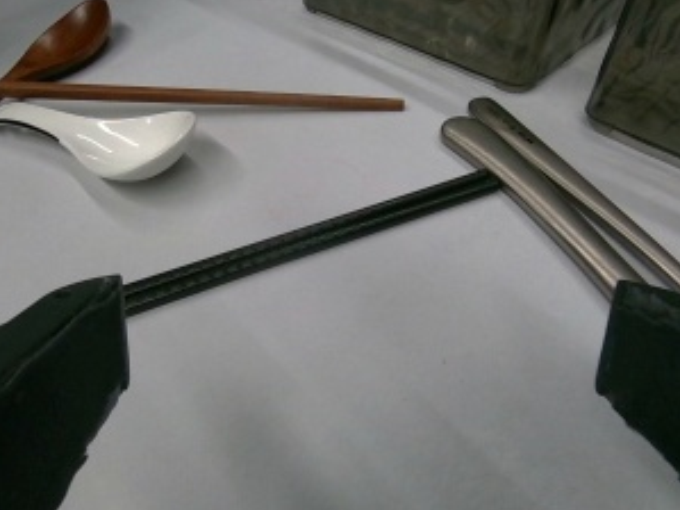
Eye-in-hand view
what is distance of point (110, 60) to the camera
27.4cm
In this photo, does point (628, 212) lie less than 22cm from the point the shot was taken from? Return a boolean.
true
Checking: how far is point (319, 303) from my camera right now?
15.8cm
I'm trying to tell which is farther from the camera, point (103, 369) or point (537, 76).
point (537, 76)
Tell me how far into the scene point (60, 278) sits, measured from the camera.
17.2cm
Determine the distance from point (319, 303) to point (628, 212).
11.1cm
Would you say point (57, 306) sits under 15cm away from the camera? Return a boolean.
true
